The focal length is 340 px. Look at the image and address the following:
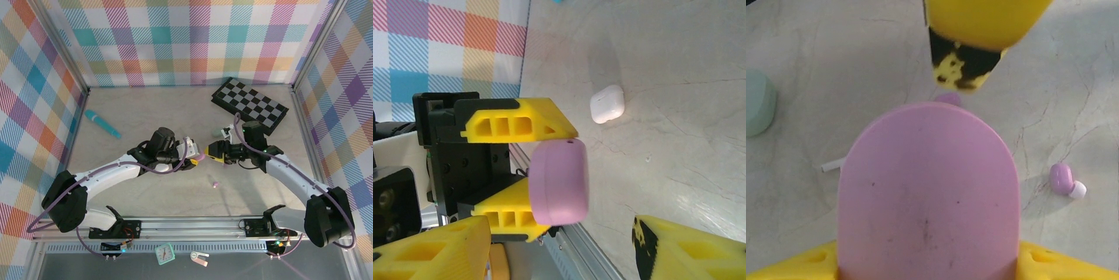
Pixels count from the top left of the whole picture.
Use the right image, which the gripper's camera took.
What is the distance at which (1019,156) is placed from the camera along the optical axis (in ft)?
0.85

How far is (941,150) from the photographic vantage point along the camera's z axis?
0.07 m

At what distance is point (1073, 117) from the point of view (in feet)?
0.87

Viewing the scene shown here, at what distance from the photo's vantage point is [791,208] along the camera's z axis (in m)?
0.26

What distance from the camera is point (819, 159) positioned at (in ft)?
0.91

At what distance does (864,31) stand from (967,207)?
30.2 centimetres

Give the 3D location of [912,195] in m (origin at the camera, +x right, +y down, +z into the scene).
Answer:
(-0.004, 0.011, 0.068)

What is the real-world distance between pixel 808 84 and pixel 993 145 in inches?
10.95

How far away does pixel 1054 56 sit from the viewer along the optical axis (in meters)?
0.29

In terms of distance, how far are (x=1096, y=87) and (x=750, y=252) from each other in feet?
0.97

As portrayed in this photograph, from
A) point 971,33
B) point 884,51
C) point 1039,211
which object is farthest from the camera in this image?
point 884,51

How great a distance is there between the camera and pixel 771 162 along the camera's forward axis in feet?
0.92

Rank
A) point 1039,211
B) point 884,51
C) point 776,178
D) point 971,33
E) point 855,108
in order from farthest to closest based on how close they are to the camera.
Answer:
point 884,51 → point 855,108 → point 776,178 → point 1039,211 → point 971,33

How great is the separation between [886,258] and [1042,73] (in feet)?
0.84

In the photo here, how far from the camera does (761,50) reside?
342 millimetres

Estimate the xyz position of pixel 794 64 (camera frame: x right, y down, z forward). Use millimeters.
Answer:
(-134, -74, 328)

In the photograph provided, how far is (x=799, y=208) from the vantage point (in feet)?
0.85

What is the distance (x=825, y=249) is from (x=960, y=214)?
0.119ft

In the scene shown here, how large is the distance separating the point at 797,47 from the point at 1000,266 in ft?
1.07

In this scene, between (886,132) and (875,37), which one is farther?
(875,37)

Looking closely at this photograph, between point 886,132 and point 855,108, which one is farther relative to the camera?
point 855,108

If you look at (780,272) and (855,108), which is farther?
(855,108)

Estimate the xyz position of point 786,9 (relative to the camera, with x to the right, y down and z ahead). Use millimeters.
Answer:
(-160, -143, 366)
